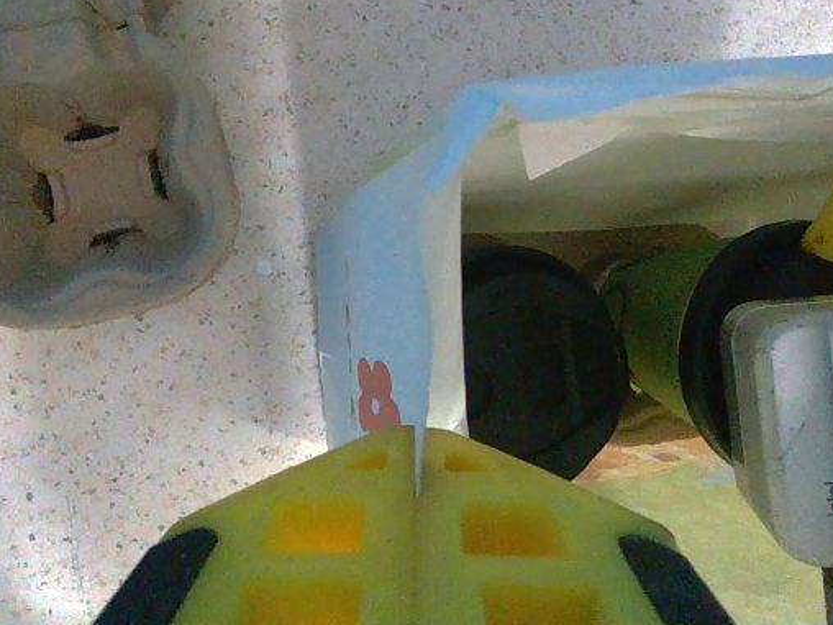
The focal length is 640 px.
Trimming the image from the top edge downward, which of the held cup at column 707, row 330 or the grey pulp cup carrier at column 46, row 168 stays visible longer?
the held cup
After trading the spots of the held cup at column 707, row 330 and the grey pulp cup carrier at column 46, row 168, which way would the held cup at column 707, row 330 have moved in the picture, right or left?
left
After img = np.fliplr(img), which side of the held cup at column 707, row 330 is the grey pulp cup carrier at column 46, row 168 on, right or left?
right
